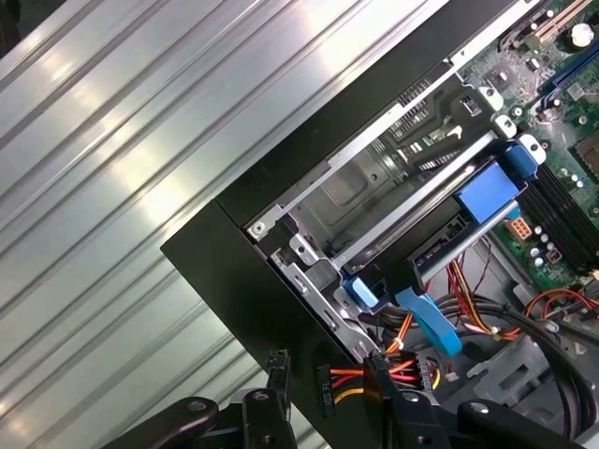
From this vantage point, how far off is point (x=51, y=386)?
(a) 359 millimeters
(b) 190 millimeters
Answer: a
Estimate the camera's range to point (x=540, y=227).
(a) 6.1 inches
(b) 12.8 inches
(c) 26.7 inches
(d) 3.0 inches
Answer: b
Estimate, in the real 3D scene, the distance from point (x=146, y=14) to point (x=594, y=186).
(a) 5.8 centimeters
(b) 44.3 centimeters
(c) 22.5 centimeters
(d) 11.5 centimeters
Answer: b
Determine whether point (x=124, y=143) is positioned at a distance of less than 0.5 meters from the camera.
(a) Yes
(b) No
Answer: a
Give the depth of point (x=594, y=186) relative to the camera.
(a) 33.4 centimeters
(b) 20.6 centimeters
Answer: a
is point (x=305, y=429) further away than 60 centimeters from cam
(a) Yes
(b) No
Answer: b
